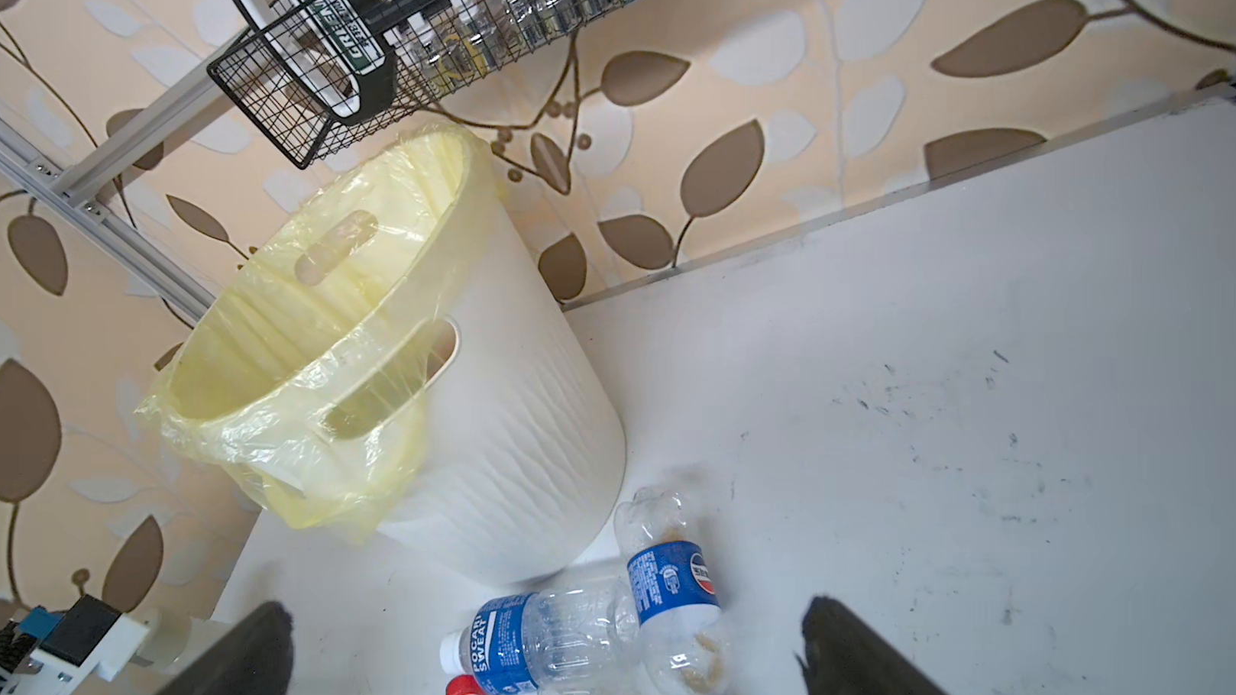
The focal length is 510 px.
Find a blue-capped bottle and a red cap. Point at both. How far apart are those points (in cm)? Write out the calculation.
Blue-capped bottle: pixel (681, 635), depth ≈ 33.2 cm
Red cap: pixel (462, 686), depth ≈ 41.0 cm
Offset in the image plane ≈ 17.3 cm
Depth offset = 41.0 - 33.2 = 7.8 cm
Straight-line distance = √(offset in the image plane² + depth offset²) = √(17.3² + 7.8²) = 19.0 cm
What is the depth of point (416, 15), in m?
0.329
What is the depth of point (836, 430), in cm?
41.5
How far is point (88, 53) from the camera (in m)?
0.552
